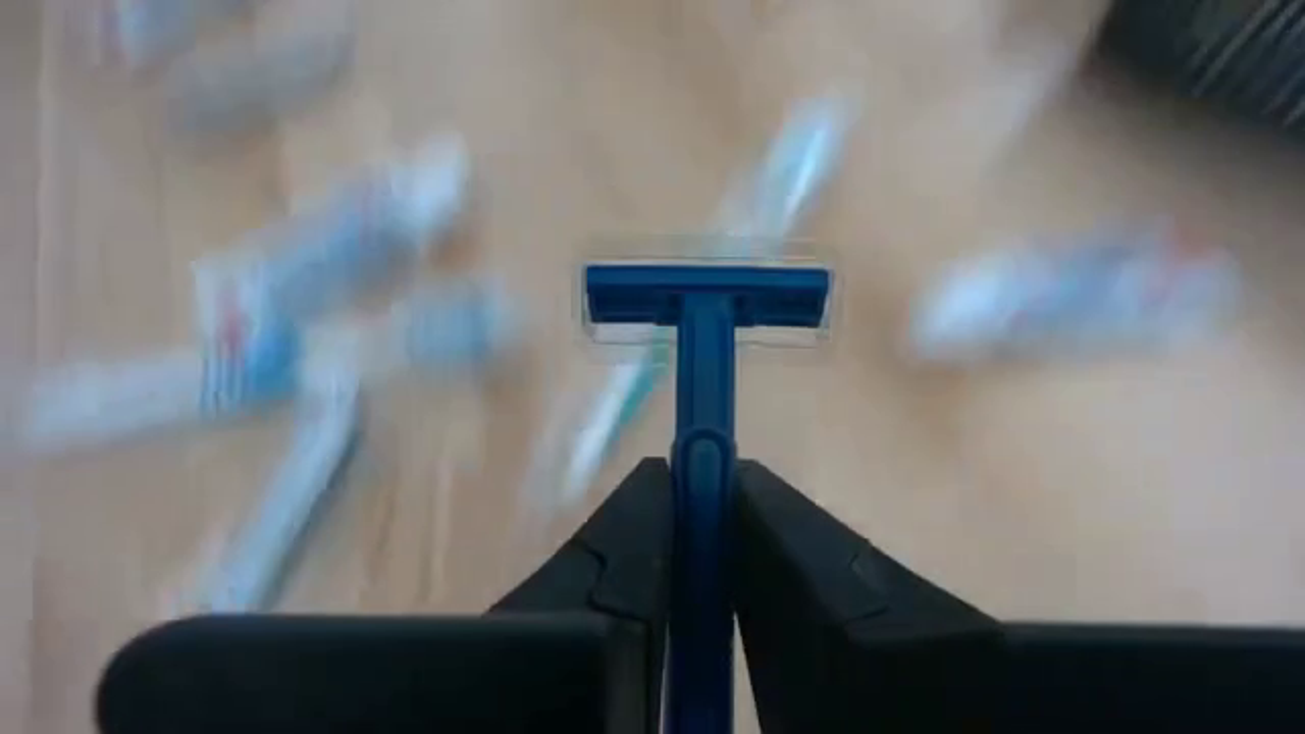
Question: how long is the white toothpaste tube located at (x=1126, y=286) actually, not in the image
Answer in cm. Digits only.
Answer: 11.5

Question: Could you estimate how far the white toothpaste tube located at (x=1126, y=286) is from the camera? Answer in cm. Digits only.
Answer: 22.7

